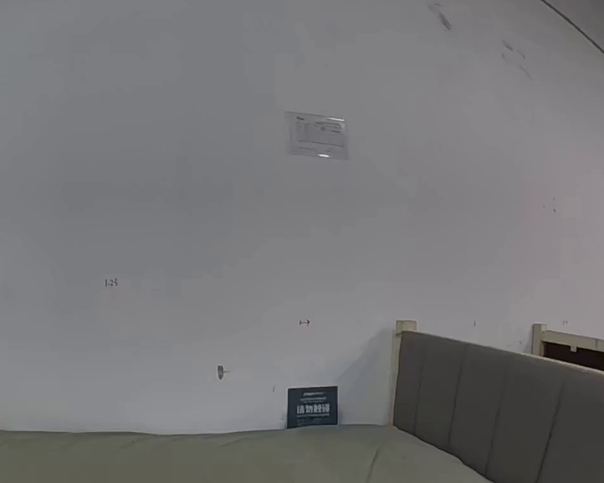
Prompt: Depth comparison between point 187,384 and point 313,308: which is farther?
Response: Point 313,308.

Prompt: Verify: point 400,277 has smaller depth from the camera than point 465,384. (yes/no)
Response: No.

Prompt: i need the depth for point 143,420
Response: 93.5 cm.

Prompt: how about point 222,212, is it farther than 200 cm from the camera
(yes/no)
Response: No.

Prompt: From the camera, how far is point 433,470?
Response: 70.1 cm.

Prompt: Distance of point 143,420 relative to point 400,277?
Response: 99.1 cm.

